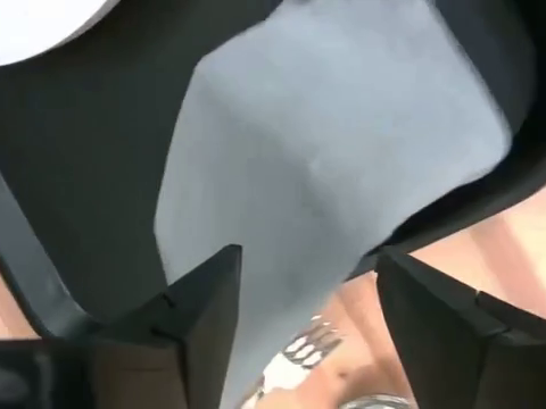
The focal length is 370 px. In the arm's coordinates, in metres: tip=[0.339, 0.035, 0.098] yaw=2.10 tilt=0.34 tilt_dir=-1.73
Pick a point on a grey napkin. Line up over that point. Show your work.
Grey napkin: at (340, 120)
Where the gripper would land: (345, 219)
Gap right in the picture ≈ -0.004 m
Gap up in the picture ≈ 0.049 m
Picture right, in the arm's axes = (cos(yaw), sin(yaw)) = (cos(2.10), sin(2.10)) = (-0.505, 0.863)
Picture up, in the arm's axes = (-sin(yaw), cos(yaw)) = (-0.863, -0.505)
Move = gap right × picture right + gap up × picture up = -0.004 × (-0.505, 0.863) + 0.049 × (-0.863, -0.505) = (-0.040, -0.028) m
Target = tip + move = (0.339, 0.035) + (-0.040, -0.028) = (0.299, 0.007) m
Length of the move = √((-0.040)² + (-0.028)²) = 0.049 m
Lined up already (within 0.02 m)? 0.049 ≥ 0.02, so no
